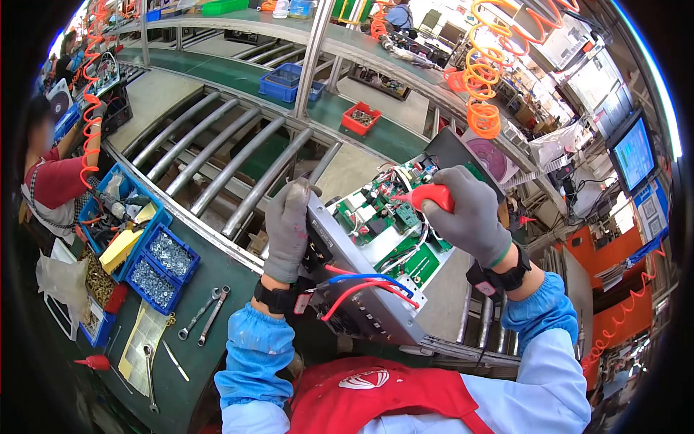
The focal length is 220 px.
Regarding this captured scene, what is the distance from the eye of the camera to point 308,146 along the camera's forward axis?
4.653 ft

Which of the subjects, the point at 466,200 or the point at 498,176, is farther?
the point at 498,176

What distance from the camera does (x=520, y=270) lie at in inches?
9.05

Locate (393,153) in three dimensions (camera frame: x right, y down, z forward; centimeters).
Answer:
(21.0, -27.9, 101.7)

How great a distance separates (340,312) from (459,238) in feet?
0.829

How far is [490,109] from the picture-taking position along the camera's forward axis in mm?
518

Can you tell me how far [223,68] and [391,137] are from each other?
1118mm

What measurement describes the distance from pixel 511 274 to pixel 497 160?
0.893 meters

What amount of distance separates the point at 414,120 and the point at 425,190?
1.148 metres

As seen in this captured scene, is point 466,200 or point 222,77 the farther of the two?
point 222,77

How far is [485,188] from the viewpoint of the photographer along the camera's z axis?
237 millimetres

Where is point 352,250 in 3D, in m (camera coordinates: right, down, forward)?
(0.004, 0.045, 0.261)

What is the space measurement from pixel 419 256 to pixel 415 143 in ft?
2.727

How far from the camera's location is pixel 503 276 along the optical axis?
25.2 cm

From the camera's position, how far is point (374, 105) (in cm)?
125.7

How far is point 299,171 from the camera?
1.345m

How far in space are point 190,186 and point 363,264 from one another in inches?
43.72

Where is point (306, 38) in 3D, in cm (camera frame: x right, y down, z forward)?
(-15.9, -64.9, 62.9)

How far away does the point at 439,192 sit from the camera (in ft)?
0.891

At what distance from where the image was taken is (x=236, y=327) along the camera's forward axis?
0.243 meters
